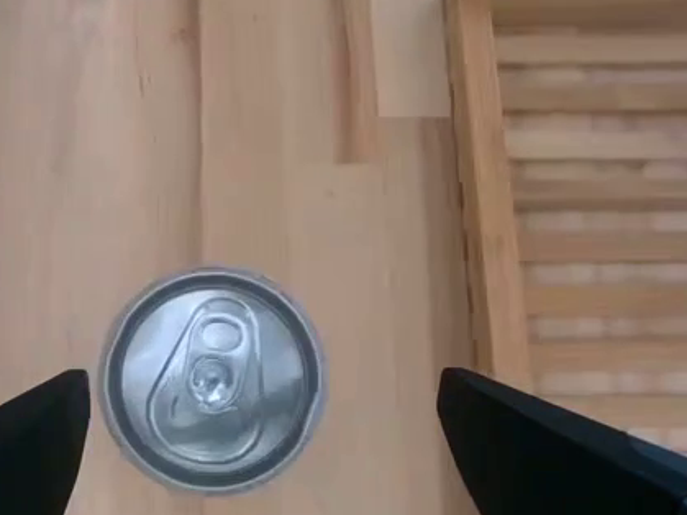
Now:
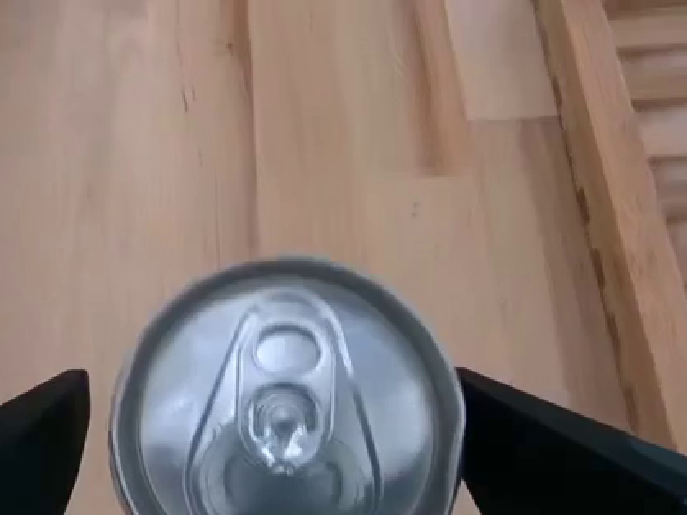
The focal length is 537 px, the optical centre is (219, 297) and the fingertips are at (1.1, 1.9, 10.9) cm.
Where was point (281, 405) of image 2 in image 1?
[212, 369]
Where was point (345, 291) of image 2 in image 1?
[262, 300]
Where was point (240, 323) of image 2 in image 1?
[192, 315]
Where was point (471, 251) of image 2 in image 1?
[372, 230]
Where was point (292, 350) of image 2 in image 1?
[224, 334]
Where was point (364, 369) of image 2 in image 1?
[267, 352]
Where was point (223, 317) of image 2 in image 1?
[181, 309]
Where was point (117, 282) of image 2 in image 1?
[83, 247]
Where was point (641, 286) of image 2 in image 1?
[490, 265]
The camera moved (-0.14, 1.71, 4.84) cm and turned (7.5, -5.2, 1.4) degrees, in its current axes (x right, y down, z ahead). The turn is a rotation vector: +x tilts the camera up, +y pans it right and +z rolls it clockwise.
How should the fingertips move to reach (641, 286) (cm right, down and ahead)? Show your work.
In image 1: (490, 265)
Lens distortion: small
Corrected for the turn = (490, 265) rotated by (-7.5, 5.2, -1.4) degrees = (554, 328)
Parallax in x = 554 − 641 = -87 px
Pixels from centre = 554 − 219 = 335 px
Depth = (focal length × move right − pixels from centre × move ahead) / parallax = (537 × (-0.14) − 335 × 4.84) / (-87) = (-75.18 − 1621.4) / (-87) = -1696.58 / (-87) = 19.5 cm
Right of the camera ≈ 15.6 cm
Down from the camera ≈ -0.4 cm
From the fingertips = (right, down, depth) − fingertips = (15.6, -0.4, 19.5) − (1.1, 1.9, 10.9) = (14.5, -2.3, 8.6) cm
Between the fingers? no
